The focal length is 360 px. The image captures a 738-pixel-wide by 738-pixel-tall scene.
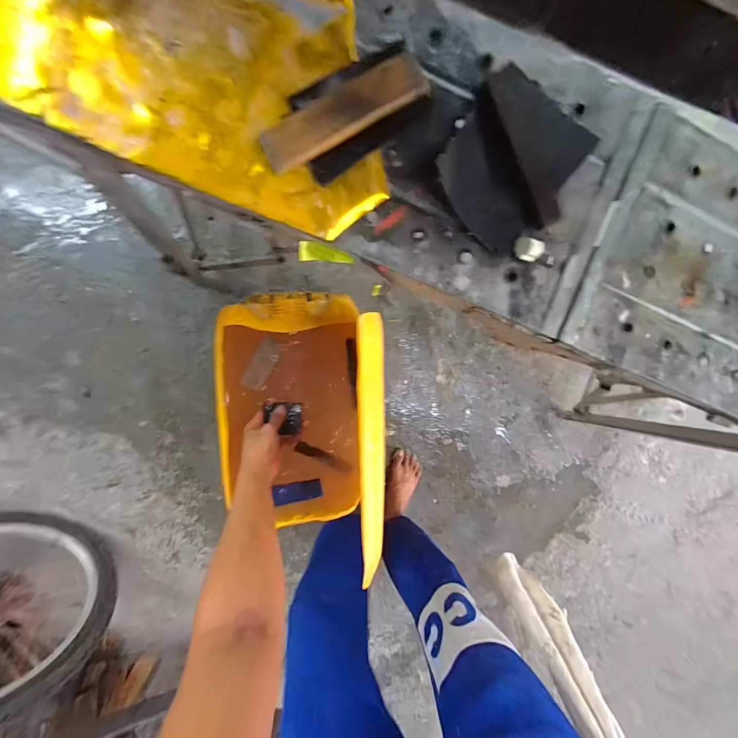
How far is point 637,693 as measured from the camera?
4.264 ft

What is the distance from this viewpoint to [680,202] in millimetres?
370

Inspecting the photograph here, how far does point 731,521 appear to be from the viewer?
4.072ft

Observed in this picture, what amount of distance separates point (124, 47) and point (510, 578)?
0.904 m

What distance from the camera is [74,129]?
1.018 feet

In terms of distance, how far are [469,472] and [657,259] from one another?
89.9 centimetres

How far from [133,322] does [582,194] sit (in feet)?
3.571

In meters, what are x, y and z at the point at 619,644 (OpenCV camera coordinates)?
(0.874, 0.958, 1.270)

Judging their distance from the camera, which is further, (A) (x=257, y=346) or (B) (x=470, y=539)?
(B) (x=470, y=539)

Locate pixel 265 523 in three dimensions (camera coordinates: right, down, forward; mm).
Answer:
(-130, 194, 459)

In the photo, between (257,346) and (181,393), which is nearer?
(257,346)

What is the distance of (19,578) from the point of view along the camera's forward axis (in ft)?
3.019

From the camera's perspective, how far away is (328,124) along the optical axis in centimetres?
31.9

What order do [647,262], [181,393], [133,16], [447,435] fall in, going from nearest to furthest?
1. [133,16]
2. [647,262]
3. [181,393]
4. [447,435]

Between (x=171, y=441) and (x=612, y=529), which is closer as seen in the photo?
(x=171, y=441)

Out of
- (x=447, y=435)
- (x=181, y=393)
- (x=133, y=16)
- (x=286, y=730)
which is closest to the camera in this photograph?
(x=133, y=16)

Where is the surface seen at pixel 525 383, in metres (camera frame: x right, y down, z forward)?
(0.493, 0.046, 1.147)

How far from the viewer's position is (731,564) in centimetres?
126.7

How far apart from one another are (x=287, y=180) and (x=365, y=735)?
67.8 centimetres

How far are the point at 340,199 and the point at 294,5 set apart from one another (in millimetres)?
164

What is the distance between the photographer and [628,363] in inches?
15.18

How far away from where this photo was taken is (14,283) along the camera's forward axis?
3.148 feet

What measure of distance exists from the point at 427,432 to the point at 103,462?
921 millimetres
